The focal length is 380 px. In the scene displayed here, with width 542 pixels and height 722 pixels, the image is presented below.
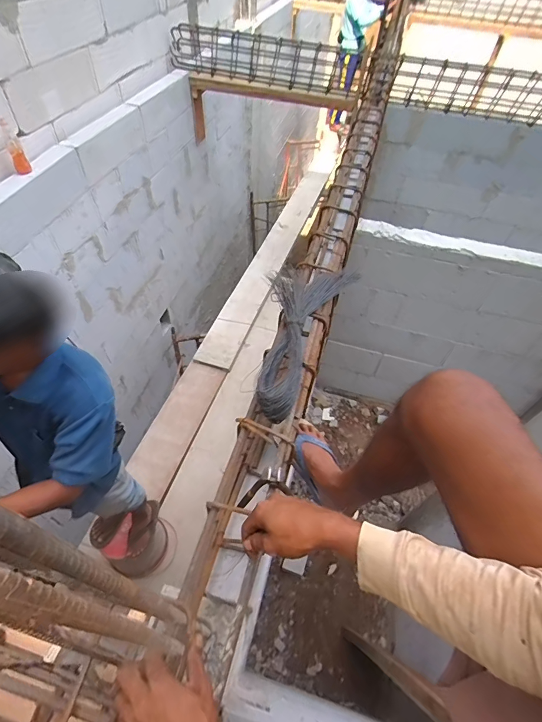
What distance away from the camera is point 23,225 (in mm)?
1516

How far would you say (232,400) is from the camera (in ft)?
8.643

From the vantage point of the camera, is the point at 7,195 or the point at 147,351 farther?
the point at 147,351

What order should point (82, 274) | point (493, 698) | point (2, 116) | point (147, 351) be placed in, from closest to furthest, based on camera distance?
1. point (493, 698)
2. point (2, 116)
3. point (82, 274)
4. point (147, 351)

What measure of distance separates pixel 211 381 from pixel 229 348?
278 millimetres

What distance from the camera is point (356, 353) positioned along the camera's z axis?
1.995 metres

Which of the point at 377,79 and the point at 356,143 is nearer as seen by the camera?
the point at 356,143

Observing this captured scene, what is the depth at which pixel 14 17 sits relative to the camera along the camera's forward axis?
1.407 m

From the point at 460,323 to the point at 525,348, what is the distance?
13.64 inches

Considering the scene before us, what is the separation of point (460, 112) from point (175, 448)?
8.651 ft

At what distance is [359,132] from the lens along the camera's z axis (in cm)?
163.9

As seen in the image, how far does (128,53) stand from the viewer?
6.793 ft

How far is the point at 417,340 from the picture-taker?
1865 millimetres

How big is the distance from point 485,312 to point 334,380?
0.846 meters

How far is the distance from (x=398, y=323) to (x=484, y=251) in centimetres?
47.8

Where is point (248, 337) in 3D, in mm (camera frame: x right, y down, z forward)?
(-171, -180, 2946)

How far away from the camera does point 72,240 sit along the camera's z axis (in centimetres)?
180.3

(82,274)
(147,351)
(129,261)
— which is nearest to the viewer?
(82,274)

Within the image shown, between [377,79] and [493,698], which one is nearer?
[493,698]

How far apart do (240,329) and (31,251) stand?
1.526m

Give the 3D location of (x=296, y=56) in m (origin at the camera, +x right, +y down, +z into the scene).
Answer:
(0.149, -1.771, 2.211)

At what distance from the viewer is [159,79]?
232.8 centimetres

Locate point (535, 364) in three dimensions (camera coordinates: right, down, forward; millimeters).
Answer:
(1278, 16, 1837)
